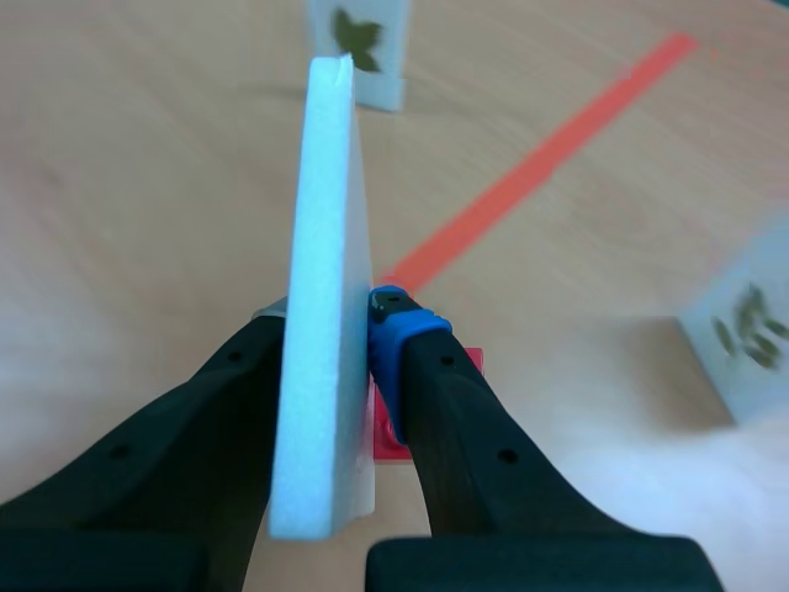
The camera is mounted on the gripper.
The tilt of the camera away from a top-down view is 29°.
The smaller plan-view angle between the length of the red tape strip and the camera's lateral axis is 44°.
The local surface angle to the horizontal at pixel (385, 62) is 86°.
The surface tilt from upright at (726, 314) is 3°.
